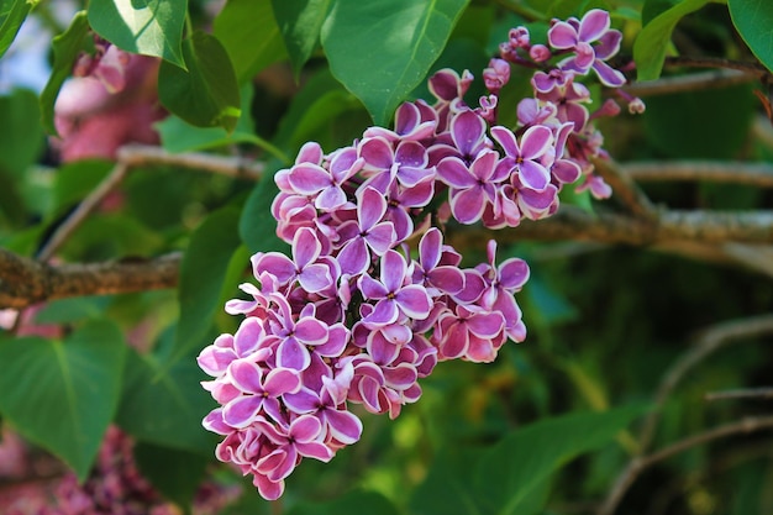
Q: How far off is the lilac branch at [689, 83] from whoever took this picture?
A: Approx. 496 millimeters
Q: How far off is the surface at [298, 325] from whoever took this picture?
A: Approx. 356 millimeters
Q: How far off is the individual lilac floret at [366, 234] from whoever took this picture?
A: Approx. 367 millimeters
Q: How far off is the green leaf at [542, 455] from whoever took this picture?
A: Approx. 536 millimeters
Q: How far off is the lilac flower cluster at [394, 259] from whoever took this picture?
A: Approx. 364 millimeters
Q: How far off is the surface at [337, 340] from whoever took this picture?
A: Approx. 358 millimeters
